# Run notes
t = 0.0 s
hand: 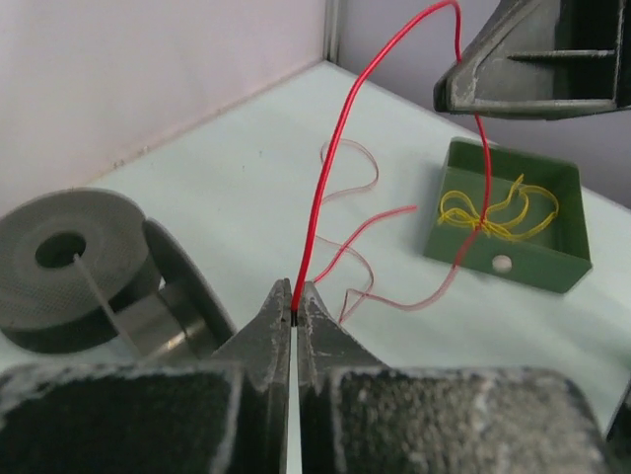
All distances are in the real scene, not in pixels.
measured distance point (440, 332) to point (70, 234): 450 mm.
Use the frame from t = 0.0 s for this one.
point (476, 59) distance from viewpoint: 185 mm.
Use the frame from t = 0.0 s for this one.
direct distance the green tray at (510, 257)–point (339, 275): 209 mm.
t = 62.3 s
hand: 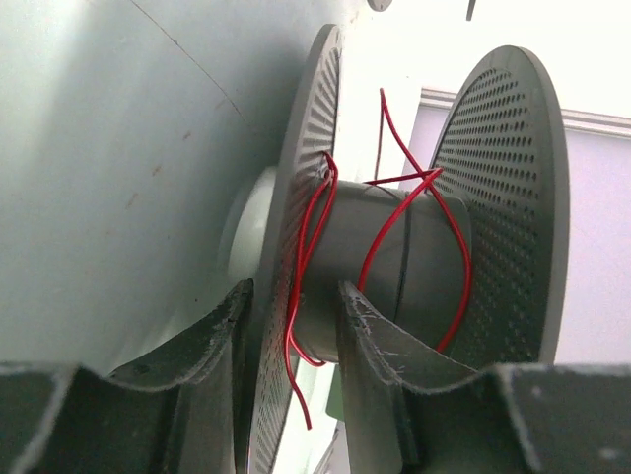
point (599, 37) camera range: 640 mm.
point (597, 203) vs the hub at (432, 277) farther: Point (597, 203).
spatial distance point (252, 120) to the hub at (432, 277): 92 mm.
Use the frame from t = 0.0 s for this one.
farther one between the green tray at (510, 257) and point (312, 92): Point (312, 92).
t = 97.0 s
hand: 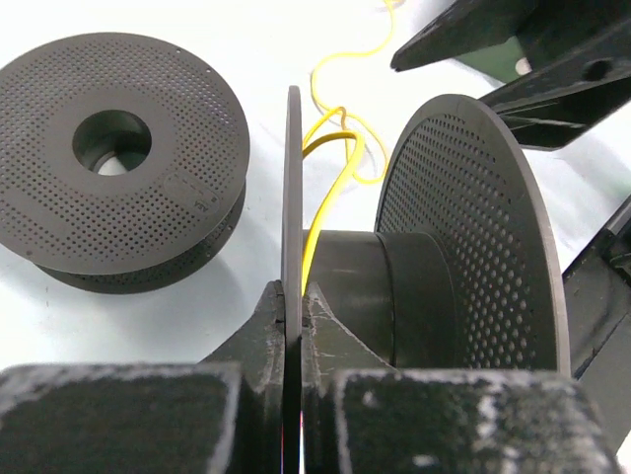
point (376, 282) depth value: 163 mm.
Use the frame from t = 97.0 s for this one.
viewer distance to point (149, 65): 326 mm.
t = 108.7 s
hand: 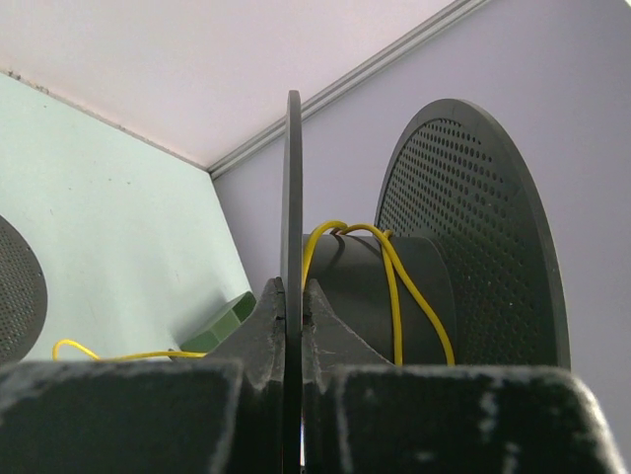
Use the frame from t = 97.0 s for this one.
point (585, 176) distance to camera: 464 mm.
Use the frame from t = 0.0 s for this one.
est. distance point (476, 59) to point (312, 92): 672 mm.
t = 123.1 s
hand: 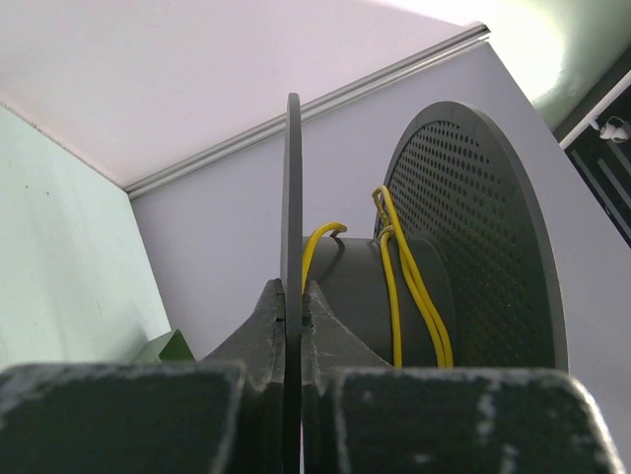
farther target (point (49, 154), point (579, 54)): Point (579, 54).
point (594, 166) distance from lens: 2408 mm.
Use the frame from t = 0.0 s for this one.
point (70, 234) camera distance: 489 mm.
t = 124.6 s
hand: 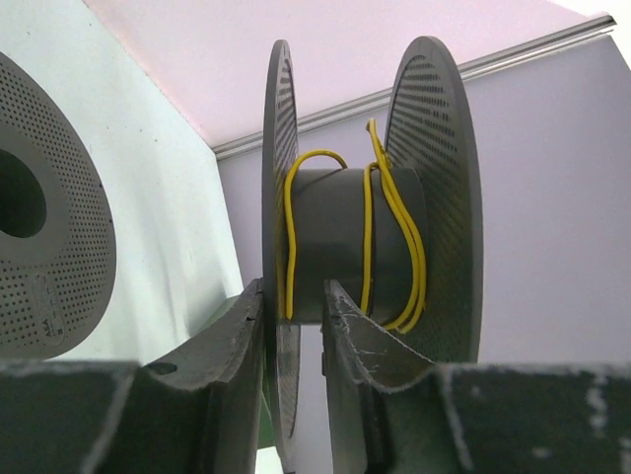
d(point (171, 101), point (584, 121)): 859 mm.
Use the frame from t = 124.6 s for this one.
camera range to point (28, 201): 267 mm.
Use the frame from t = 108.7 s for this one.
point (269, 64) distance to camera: 864 mm.
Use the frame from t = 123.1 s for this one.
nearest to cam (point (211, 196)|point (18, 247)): Point (18, 247).
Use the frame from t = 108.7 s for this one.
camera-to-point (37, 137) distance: 609 mm.
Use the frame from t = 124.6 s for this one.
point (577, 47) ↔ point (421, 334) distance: 1051 mm.
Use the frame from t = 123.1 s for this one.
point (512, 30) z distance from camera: 1353 mm.
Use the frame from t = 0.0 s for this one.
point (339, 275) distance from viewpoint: 546 mm.
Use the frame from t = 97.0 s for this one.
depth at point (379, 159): 419 mm.
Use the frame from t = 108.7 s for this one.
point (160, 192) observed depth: 831 mm.
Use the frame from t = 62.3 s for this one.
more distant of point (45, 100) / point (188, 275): Point (188, 275).
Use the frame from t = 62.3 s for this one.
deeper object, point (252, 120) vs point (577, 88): Point (577, 88).
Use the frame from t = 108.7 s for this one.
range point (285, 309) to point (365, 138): 914 mm.
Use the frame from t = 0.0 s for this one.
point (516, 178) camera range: 663 mm.
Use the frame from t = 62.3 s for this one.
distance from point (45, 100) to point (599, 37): 785 mm.
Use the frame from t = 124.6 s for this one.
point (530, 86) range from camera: 952 mm.
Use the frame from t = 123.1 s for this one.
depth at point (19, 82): 620 mm.
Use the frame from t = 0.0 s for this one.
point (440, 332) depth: 500 mm.
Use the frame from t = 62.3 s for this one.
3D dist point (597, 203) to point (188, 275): 907 mm.
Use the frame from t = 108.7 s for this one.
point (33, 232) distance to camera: 525 mm.
